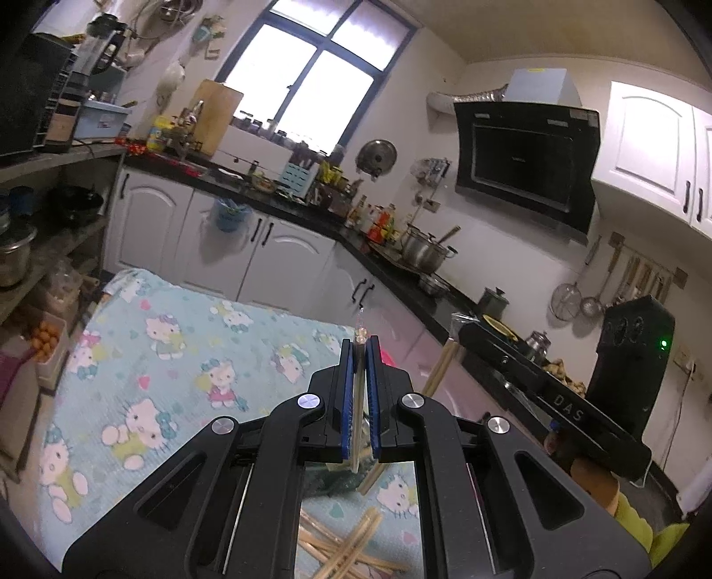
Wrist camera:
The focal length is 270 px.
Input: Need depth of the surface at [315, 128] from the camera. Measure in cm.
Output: 174.7 centimeters.
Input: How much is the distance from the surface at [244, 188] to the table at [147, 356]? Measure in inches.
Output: 46.3 inches.
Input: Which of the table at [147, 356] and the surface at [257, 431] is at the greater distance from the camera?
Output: The table at [147, 356].
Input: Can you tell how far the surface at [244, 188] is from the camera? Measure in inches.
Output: 52.2 inches.
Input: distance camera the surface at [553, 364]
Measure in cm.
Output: 78.9 centimeters.
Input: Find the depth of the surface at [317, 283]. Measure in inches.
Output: 61.9 inches.
